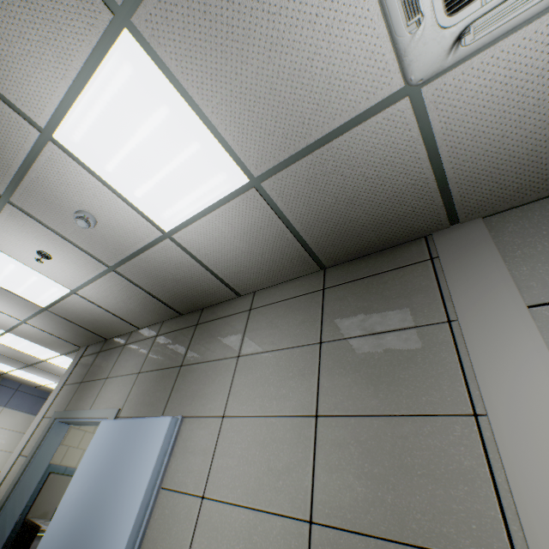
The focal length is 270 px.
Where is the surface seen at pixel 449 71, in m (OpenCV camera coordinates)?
(0.80, -0.93, 1.26)

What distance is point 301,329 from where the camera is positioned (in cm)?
216

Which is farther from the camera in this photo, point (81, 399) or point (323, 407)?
point (81, 399)

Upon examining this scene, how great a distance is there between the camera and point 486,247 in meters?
1.65

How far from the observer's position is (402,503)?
1.21 m

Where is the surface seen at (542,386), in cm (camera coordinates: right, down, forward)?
(112, 47, 115)

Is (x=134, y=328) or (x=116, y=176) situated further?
(x=134, y=328)

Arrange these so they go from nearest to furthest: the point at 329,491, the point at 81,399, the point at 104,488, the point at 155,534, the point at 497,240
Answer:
the point at 329,491, the point at 497,240, the point at 155,534, the point at 104,488, the point at 81,399

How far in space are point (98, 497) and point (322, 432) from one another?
1.93 metres

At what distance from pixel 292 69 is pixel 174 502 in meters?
2.76

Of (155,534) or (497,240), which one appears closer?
(497,240)

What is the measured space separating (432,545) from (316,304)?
1.45 m

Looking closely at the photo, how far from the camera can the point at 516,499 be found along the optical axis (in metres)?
1.01

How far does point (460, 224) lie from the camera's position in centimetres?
185

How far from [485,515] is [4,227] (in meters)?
4.03

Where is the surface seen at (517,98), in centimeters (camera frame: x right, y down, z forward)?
(115, -83, 129)

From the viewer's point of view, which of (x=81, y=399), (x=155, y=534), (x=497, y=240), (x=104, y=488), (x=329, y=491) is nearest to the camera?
(x=329, y=491)

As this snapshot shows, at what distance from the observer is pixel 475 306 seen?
1.49m

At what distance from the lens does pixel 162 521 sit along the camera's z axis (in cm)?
187

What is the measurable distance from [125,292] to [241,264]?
65.1 inches

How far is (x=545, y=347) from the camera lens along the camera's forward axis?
4.00ft

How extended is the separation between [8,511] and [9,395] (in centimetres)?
712

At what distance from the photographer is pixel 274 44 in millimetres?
1280
